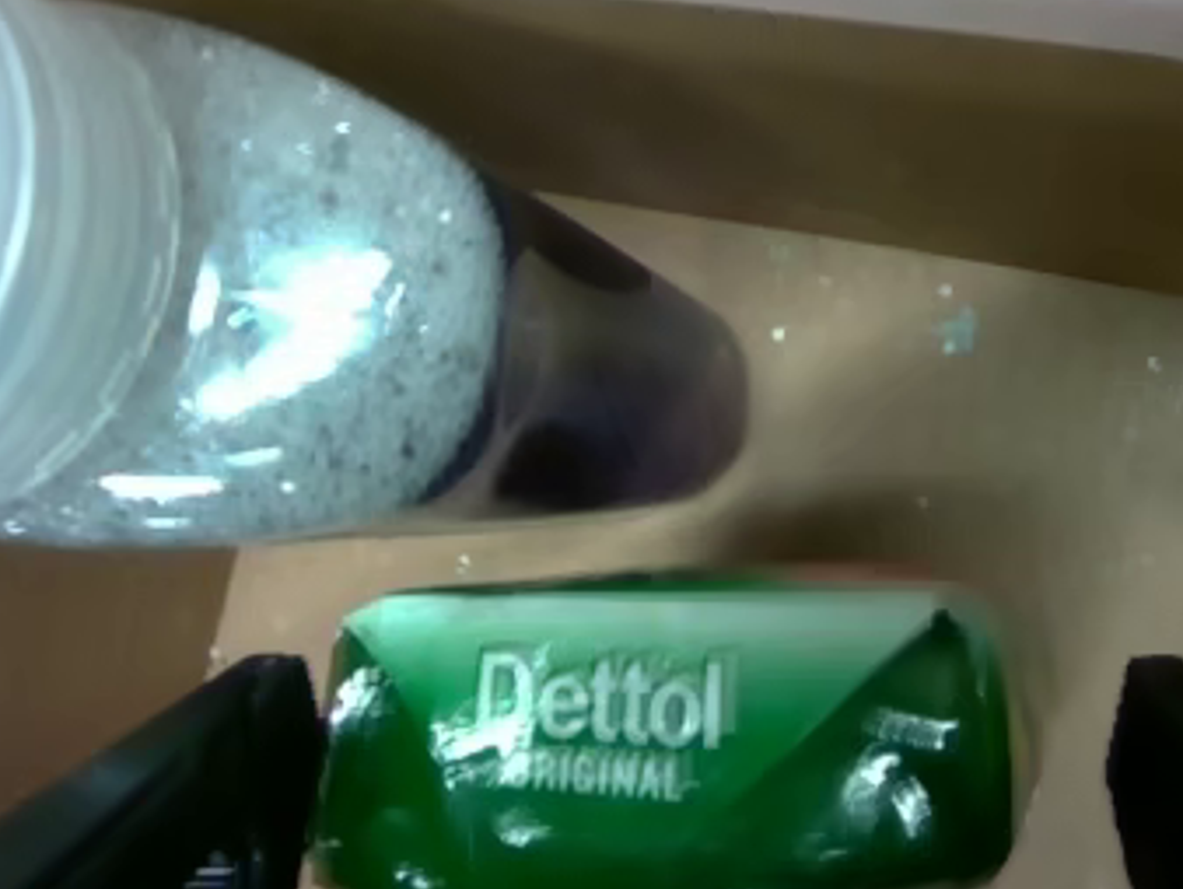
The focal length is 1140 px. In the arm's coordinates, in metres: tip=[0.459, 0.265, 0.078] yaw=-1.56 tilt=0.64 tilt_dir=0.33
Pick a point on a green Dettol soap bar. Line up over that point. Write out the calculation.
Green Dettol soap bar: at (677, 733)
Going straight down, the gripper lands at: (694, 727)
Error right in the image ~ 0.001 m
Error up in the image ~ 0.001 m
Image right, in the arm's axes = (cos(yaw), sin(yaw)) = (cos(-1.56), sin(-1.56)) = (0.011, -1.000)
Image up, in the arm's axes = (-sin(yaw), cos(yaw)) = (1.000, 0.011)
Move = error right * image right + error up * image up = 0.001 * (0.011, -1.000) + 0.001 * (1.000, 0.011) = (0.001, -0.001) m
Target = tip + move = (0.459, 0.265) + (0.001, -0.001) = (0.460, 0.264) m
Distance to move = sqrt(0.001**2 + (-0.001)**2) = 0.001 m
Lined up before the move (within 0.02 m)? 0.001 < 0.02, so yes
